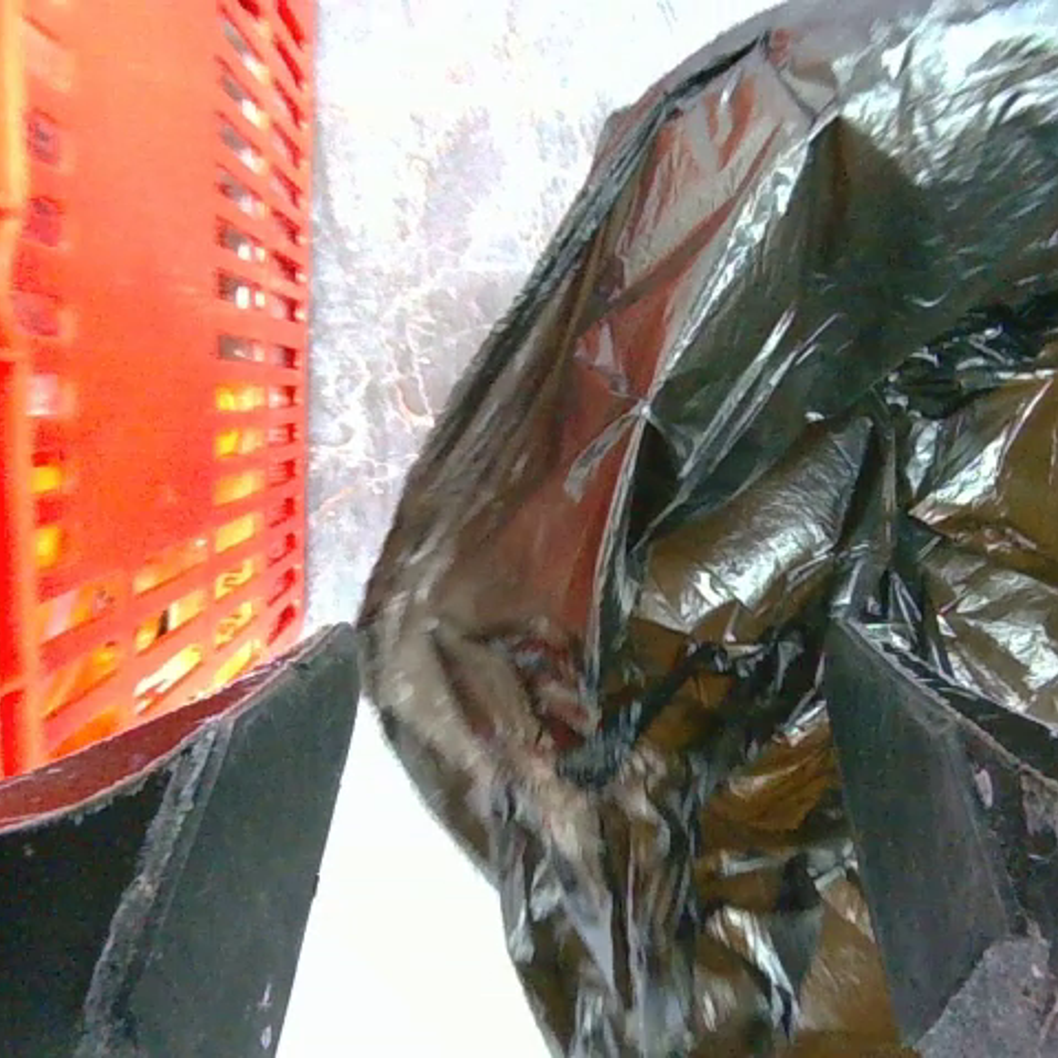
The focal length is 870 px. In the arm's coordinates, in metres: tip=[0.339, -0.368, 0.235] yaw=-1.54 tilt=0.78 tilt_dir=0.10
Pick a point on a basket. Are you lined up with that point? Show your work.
Basket: pixel (98, 175)
Going straight down, the gripper lands at: (587, 645)
Gap right in the picture ≈ -0.108 m
Gap up in the picture ≈ 0.093 m
Picture right, in the arm's axes = (cos(yaw), sin(yaw)) = (cos(-1.54), sin(-1.54)) = (0.031, -1.000)
Picture up, in the arm's axes = (-sin(yaw), cos(yaw)) = (1.000, 0.031)
Move = gap right × picture right + gap up × picture up = -0.108 × (0.031, -1.000) + 0.093 × (1.000, 0.031) = (0.090, 0.111) m
Goal = tip + move = (0.339, -0.368) + (0.090, 0.111) = (0.429, -0.257) m
Distance to move = √(0.090² + 0.111²) = 0.143 m
Lined up (within 0.02 m)? 0.143 ≥ 0.02, so no
